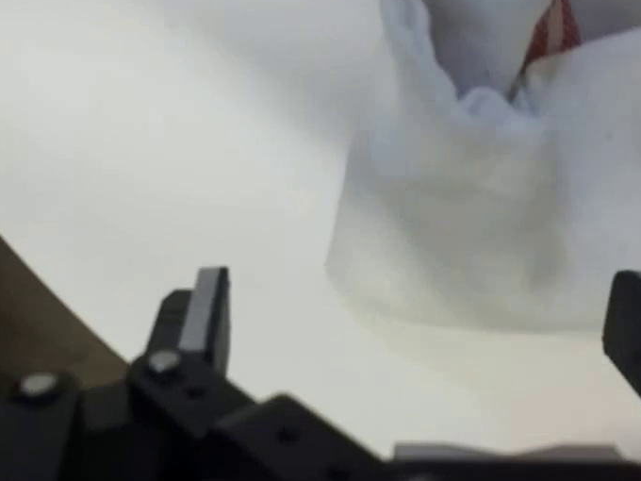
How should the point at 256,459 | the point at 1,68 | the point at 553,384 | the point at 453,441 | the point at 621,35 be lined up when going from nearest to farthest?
the point at 256,459
the point at 621,35
the point at 1,68
the point at 553,384
the point at 453,441

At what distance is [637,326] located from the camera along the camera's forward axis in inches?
6.02

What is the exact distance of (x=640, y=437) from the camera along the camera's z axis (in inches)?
12.94

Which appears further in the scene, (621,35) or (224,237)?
(224,237)

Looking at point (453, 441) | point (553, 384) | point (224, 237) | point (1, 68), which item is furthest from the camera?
point (453, 441)

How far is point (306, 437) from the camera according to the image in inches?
3.61

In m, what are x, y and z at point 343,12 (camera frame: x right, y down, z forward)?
(0.008, -0.076, 0.227)

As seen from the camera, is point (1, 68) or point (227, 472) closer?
point (227, 472)

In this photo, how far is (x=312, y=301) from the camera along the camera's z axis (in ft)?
1.003

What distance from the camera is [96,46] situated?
9.67 inches

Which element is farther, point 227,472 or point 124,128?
point 124,128

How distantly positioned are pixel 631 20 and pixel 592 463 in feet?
0.539

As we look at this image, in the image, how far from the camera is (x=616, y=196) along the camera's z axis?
0.233m

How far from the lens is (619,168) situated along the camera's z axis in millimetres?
230

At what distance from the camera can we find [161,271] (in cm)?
30.7

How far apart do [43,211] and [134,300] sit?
5.8cm

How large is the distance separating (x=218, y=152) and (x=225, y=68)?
3.5 cm

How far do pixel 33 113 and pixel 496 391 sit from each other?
23.4 cm

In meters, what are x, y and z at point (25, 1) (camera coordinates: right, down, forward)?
(-0.105, -0.085, 0.238)

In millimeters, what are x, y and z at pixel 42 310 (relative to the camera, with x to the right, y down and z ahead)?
(-575, 145, 1411)

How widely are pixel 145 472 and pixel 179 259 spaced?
19.3cm

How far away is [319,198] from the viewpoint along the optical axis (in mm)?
273

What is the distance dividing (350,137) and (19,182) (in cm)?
14.4
